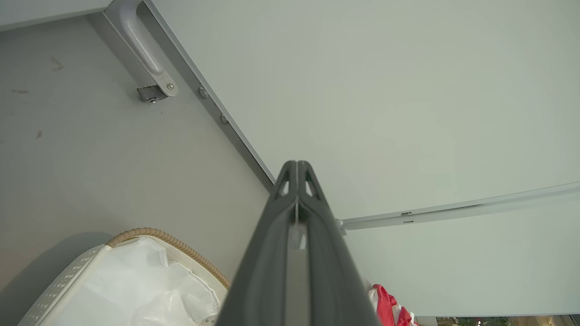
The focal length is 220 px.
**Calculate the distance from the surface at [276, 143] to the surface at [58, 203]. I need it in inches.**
roughly 20.3 in

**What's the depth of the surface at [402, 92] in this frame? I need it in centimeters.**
roughly 53.3 cm

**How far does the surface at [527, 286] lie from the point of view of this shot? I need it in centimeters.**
roughly 94.7 cm

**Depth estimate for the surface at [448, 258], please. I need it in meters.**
roughly 0.923 m

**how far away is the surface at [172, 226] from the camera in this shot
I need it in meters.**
roughly 0.518 m

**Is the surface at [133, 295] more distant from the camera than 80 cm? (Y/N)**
N

